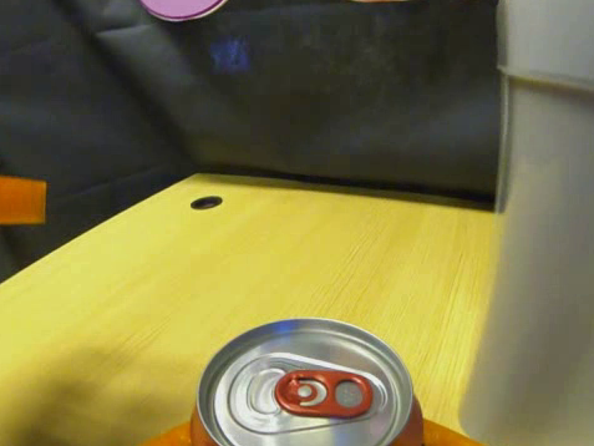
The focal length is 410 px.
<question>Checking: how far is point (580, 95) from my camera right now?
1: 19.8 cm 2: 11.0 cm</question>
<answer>2: 11.0 cm</answer>
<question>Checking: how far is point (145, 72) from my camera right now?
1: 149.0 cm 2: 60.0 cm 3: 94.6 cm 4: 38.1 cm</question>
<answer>2: 60.0 cm</answer>
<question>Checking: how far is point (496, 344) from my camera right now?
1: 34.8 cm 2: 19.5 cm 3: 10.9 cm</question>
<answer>2: 19.5 cm</answer>
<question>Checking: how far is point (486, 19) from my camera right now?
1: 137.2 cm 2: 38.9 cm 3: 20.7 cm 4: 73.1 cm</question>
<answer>2: 38.9 cm</answer>
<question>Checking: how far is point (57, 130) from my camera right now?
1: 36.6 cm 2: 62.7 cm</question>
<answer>2: 62.7 cm</answer>
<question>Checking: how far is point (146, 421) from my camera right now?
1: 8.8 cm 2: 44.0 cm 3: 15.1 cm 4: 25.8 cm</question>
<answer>4: 25.8 cm</answer>
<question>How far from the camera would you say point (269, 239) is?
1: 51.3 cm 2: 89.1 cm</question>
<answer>1: 51.3 cm</answer>
